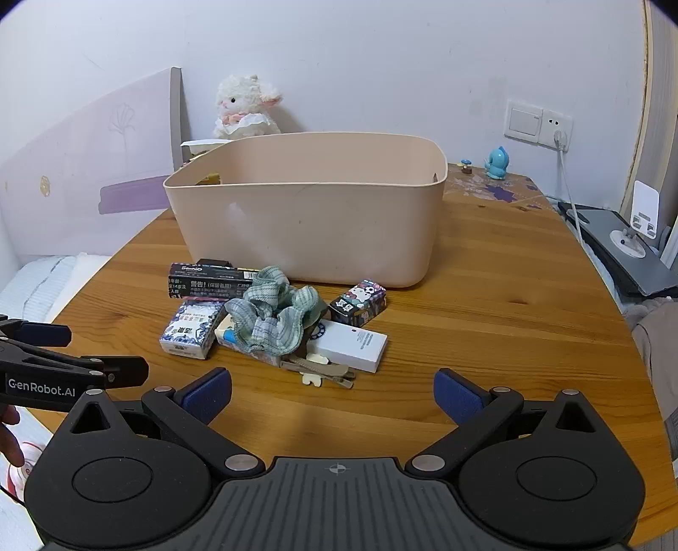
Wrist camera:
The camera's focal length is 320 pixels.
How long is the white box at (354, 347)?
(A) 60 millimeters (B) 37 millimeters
A
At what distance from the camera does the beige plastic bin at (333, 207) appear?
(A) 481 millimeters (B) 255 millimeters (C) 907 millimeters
B
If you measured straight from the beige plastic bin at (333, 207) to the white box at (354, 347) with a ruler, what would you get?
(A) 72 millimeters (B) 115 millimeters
B
